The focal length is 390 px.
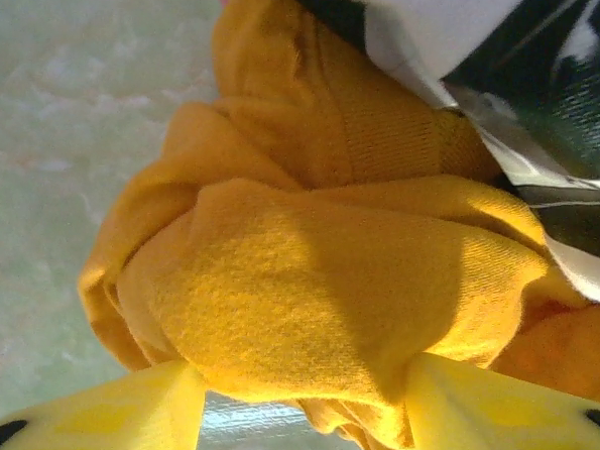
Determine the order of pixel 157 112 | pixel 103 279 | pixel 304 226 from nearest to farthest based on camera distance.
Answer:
pixel 304 226 → pixel 103 279 → pixel 157 112

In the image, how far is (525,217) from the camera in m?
0.095

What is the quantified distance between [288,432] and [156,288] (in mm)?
202

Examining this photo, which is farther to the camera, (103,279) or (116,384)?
(103,279)

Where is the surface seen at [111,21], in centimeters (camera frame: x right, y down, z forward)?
(-10.9, -11.8, 22.3)

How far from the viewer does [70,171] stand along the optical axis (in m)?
0.243

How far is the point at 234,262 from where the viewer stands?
0.265ft

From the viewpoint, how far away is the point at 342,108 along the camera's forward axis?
0.099 meters

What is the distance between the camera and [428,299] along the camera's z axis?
8.6 cm

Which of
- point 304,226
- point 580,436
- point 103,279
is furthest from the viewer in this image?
point 103,279

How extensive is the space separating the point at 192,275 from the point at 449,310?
56mm

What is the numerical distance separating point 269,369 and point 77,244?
21.7 centimetres

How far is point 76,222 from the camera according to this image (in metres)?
0.248

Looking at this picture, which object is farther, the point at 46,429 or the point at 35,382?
the point at 35,382

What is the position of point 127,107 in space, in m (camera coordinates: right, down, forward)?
(-0.102, -0.070, 0.230)

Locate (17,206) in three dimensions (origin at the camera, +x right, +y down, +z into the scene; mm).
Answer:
(-186, -12, 254)

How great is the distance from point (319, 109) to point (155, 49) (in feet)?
0.543

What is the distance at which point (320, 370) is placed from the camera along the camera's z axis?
84mm

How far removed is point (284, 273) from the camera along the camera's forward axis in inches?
3.26

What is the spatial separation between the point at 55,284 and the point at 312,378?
240mm

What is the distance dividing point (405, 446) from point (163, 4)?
0.238 metres

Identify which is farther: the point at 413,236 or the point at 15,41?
the point at 15,41

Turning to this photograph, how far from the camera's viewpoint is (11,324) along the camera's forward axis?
27.0 cm
